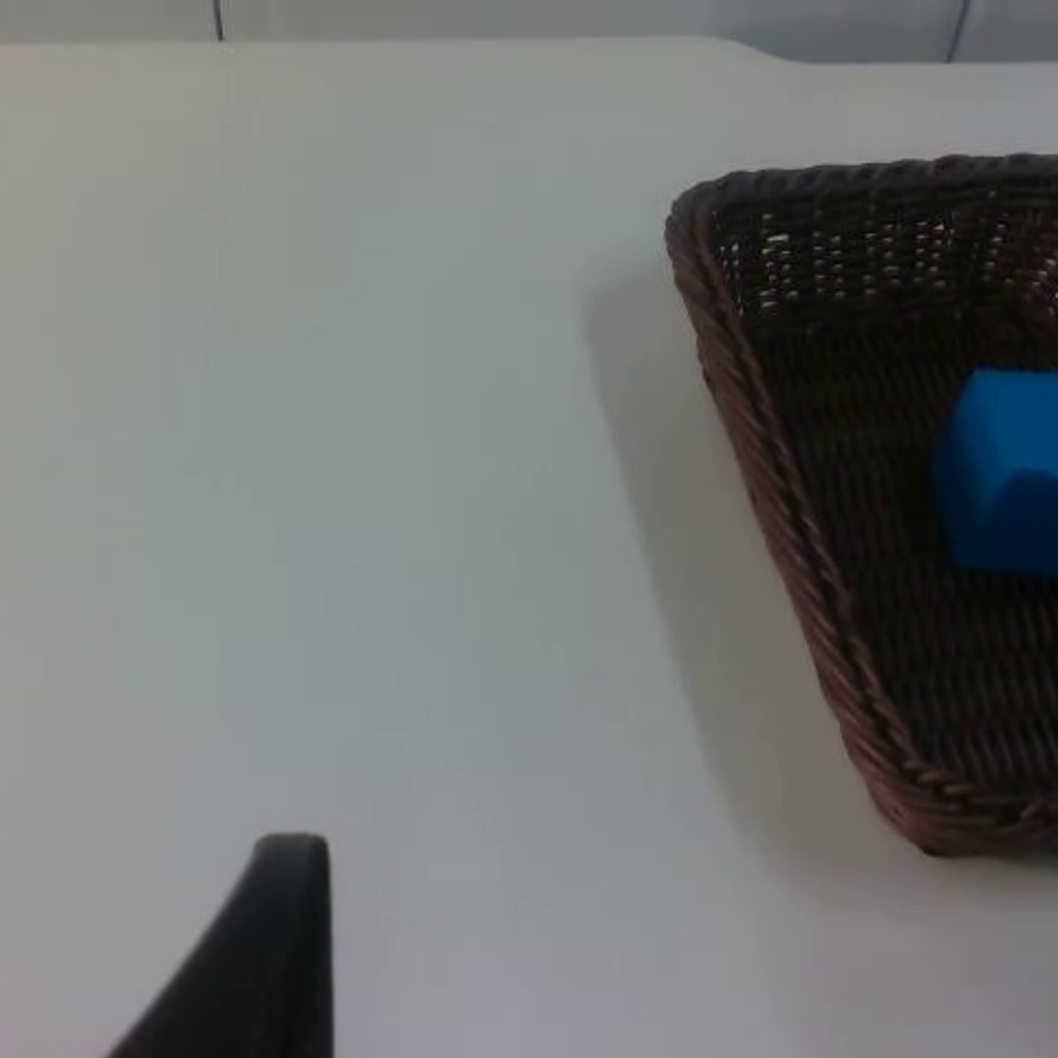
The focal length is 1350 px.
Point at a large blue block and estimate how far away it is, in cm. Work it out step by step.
Position in the image: (1003, 472)
Edge pixels: (998, 371), (998, 571)
Span in the image = 571 - 371 = 200 px
Actual span: about 6.9 cm
Depth = focal length * actual span / span in the image = 1350 * 6.9 / 200 = 46.6 cm
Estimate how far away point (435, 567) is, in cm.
50.8
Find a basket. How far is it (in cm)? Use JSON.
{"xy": [799, 554], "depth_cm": 42.1}
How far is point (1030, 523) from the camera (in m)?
0.457
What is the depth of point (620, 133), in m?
0.685
